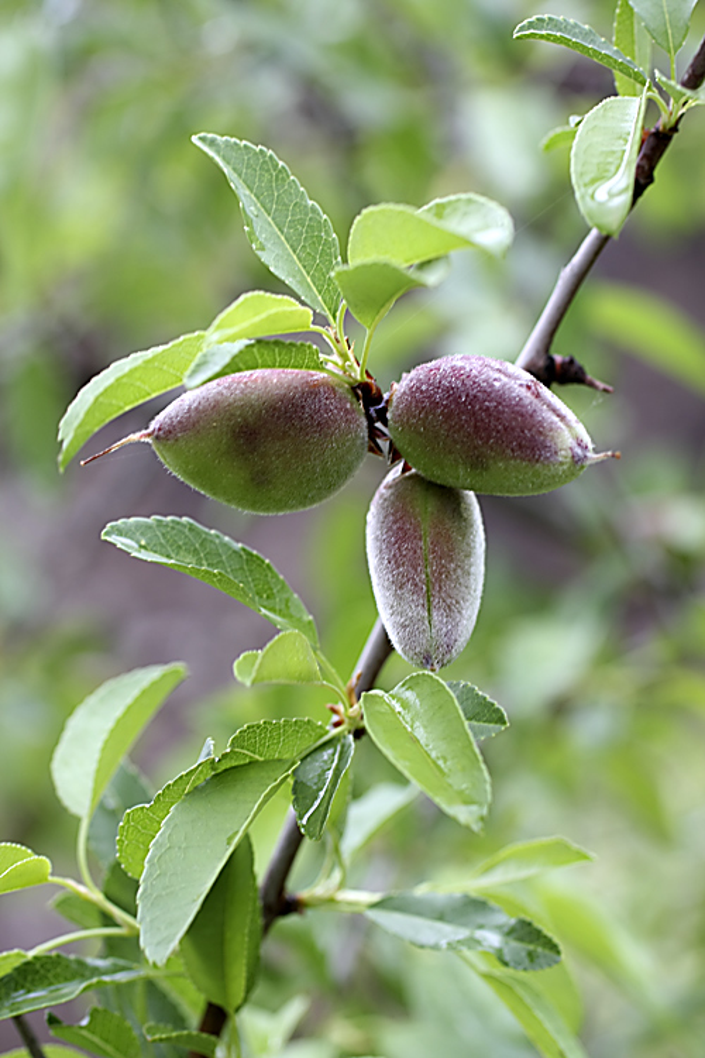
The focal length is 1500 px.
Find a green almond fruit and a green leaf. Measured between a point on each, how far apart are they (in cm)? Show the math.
Green almond fruit: pixel (264, 439), depth ≈ 20.3 cm
Green leaf: pixel (213, 566), depth ≈ 21.4 cm
Gap across the image ≈ 1.9 cm
Depth gap = 21.4 - 20.3 = 1.1 cm
Straight-line distance = √(gap across the image² + depth gap²) = √(1.9² + 1.1²) = 2.2 cm
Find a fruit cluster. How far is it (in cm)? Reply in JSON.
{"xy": [419, 491], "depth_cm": 20.9}
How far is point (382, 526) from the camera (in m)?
0.210
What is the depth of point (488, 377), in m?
0.203
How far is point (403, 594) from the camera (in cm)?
20.4
